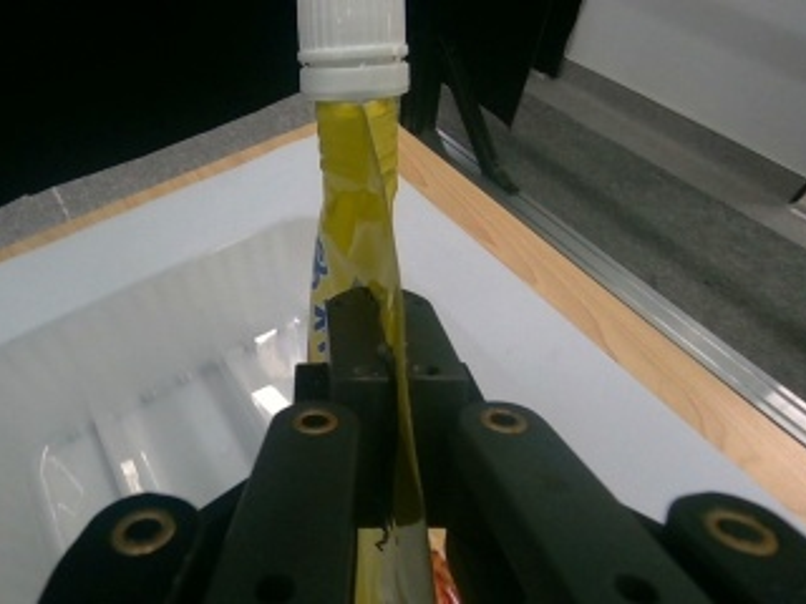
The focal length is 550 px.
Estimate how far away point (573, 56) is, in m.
1.676
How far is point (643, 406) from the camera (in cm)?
35.0
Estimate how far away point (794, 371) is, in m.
1.095
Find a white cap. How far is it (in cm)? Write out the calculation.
Pixel: (351, 31)
Edge pixels: (300, 50), (406, 50)
Apparent span = 406 - 300 = 106 px
Real span ≈ 1.9 cm
Distance from the camera = focal length · real span / apparent span = 550 · 1.9 / 106 = 9.9 cm
